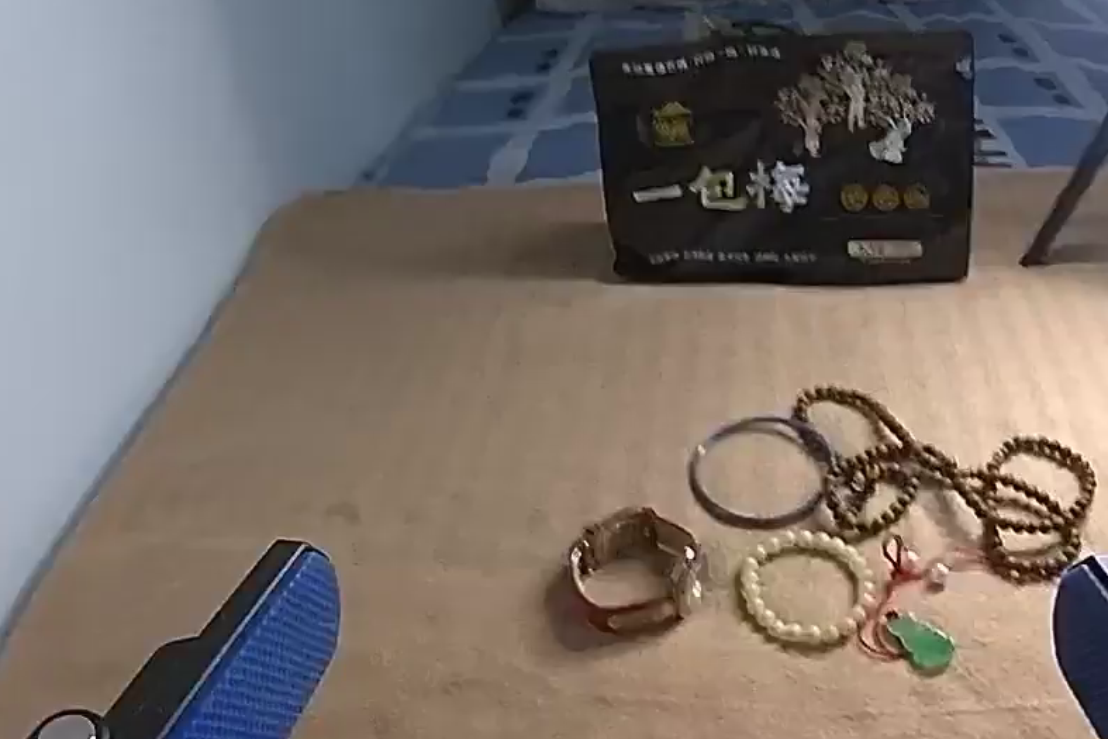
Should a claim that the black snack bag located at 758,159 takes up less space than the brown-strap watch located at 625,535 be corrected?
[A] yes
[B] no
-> [A] yes
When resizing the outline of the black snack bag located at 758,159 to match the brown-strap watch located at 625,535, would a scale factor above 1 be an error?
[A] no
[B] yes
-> [B] yes
